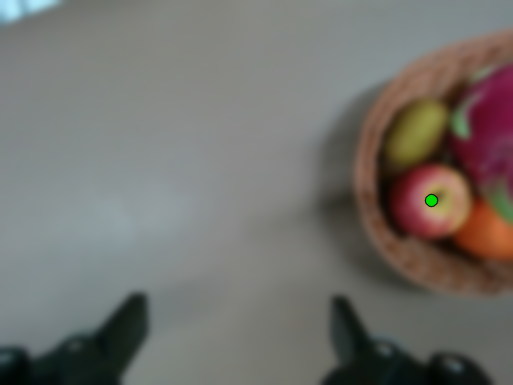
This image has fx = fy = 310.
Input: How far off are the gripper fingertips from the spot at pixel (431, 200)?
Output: ~0.221 m
